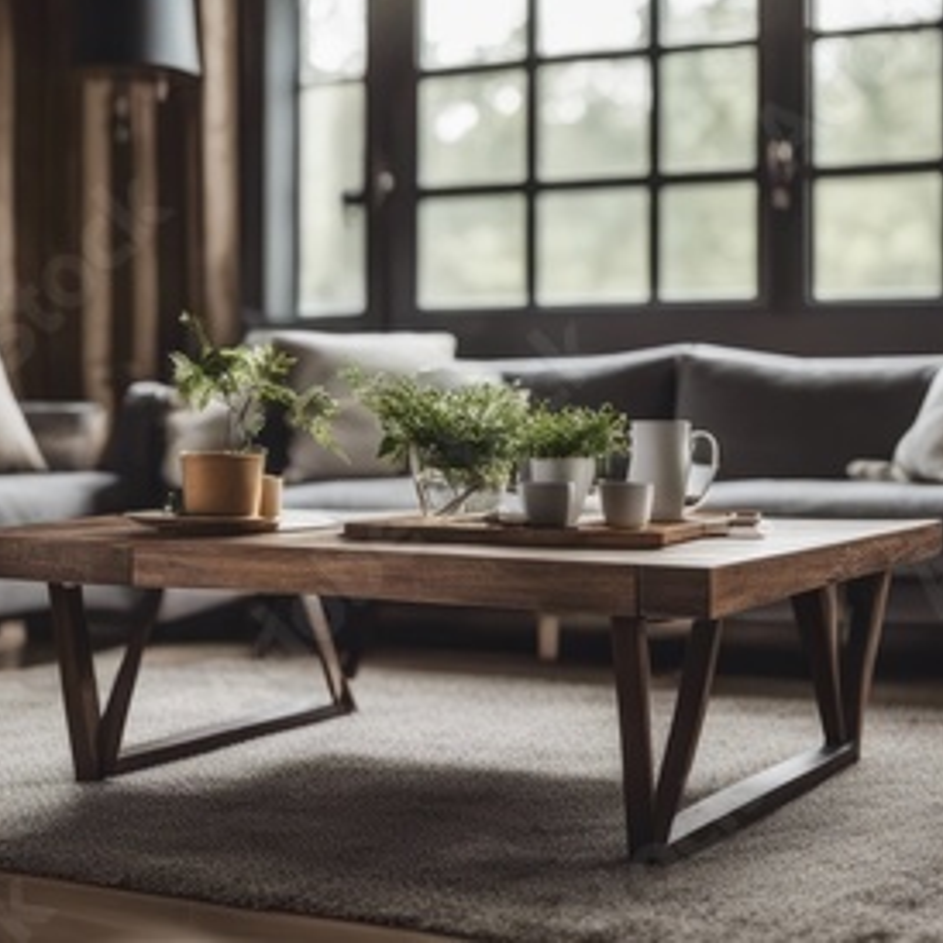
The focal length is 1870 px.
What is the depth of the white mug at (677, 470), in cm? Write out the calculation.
Edges: (673, 419), (673, 520)
Real size: about 15.0 cm
Apparent size = 520 - 419 = 101 px
Distance from the camera = focal length * real size / apparent size = 1870 * 15.0 / 101 = 277.7 cm
